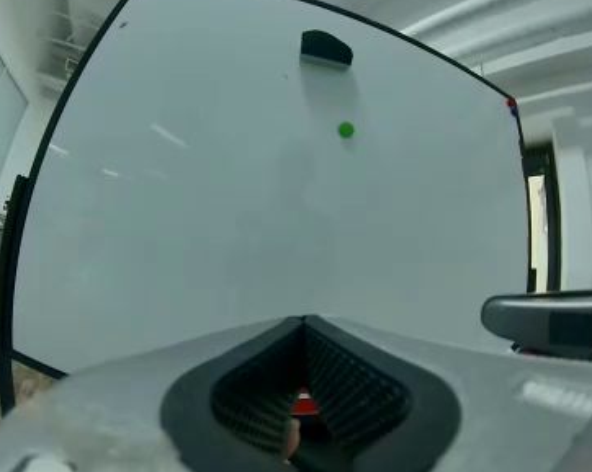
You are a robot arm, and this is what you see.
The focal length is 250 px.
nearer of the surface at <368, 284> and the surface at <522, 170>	the surface at <368, 284>
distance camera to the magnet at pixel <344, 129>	17.3 inches
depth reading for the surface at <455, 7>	20.8 inches
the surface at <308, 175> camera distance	16.6 inches
